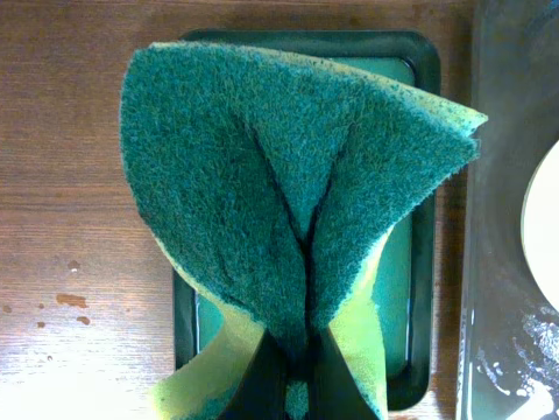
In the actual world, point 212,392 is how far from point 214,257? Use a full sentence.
The vector from point 212,392 to point 214,257 has a length of 45 mm.
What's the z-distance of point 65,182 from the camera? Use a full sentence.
The distance between the camera and point 65,182 comes out to 320 mm.
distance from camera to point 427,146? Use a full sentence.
Point 427,146 sits 73 mm from the camera.
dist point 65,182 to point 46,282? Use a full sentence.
In the real scene, point 65,182 and point 46,282 are separated by 86 mm, point to point.
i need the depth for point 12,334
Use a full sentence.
The camera sees point 12,334 at a depth of 331 mm.
